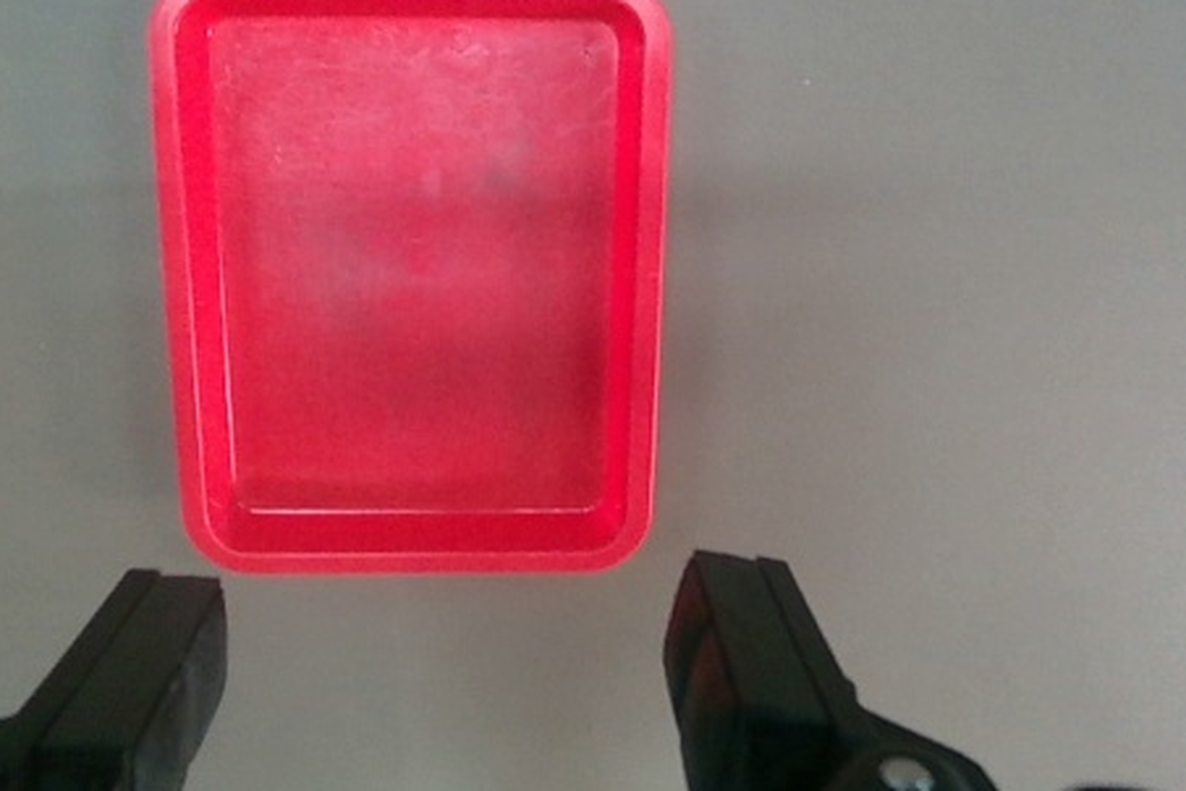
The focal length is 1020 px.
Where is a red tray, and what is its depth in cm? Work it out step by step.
Position in the image: (412, 163)
Edges: (166, 269), (661, 269)
Size in the image = 661 - 166 = 495 px
Physical size ≈ 26.2 cm
Depth = focal length · physical size / size in the image = 1020 · 26.2 / 495 = 54.0 cm
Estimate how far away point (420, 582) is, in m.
0.612
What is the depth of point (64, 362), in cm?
57.5
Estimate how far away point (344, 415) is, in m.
0.583
